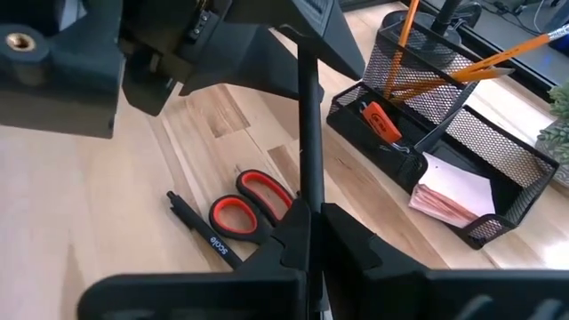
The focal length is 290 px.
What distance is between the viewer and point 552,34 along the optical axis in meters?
0.23

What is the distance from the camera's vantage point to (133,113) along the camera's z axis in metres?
0.33

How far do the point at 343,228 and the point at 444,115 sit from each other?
0.27m

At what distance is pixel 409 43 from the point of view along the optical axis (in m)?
0.31

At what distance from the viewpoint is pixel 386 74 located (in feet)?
1.02

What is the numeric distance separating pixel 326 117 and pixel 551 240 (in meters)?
0.26

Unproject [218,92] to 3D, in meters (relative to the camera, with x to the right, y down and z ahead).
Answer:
(-0.091, -0.086, 0.360)

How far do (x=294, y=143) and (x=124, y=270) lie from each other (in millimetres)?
198

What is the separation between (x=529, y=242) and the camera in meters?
0.28

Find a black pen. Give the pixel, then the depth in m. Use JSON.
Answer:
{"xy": [309, 124], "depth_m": 0.110}

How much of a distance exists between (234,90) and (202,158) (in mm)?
111

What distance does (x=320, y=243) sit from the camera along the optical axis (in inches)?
3.58

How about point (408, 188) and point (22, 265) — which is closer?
point (22, 265)

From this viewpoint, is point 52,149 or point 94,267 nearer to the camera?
point 94,267

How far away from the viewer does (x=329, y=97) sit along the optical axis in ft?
1.23

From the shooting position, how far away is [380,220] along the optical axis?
277 mm

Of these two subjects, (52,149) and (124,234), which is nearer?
(124,234)

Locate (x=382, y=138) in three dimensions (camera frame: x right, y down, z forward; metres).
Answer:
(0.099, -0.026, 0.311)
